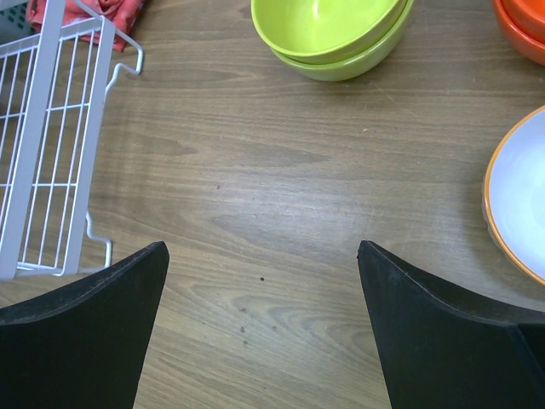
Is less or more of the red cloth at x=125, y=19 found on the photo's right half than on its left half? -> less
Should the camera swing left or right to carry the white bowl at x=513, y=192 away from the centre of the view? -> left
